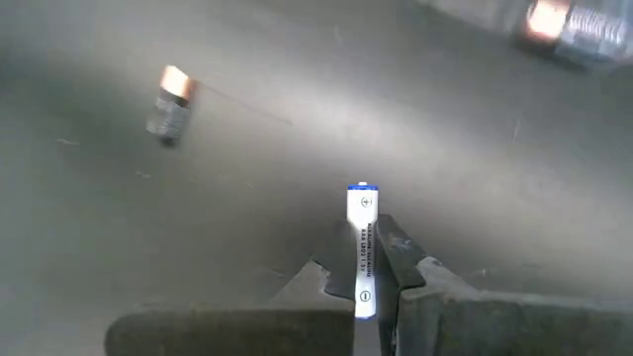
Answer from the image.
Starting from the dark Duracell battery at <168, 120>, which way in the image do you go to reach the white battery at <361, 192>: up or down?
down
If the dark Duracell battery at <168, 120> stays put, which way does the white battery at <361, 192> go to reach it, right or left?
left
Looking at this image, is the dark Duracell battery at <168, 120> narrow enough for a gripper whose fingers open to 10mm? Answer yes or no.
no
Which way does the dark Duracell battery at <168, 120> need to move relative to the camera to reach the white battery at <361, 192>, farther or closer?
closer
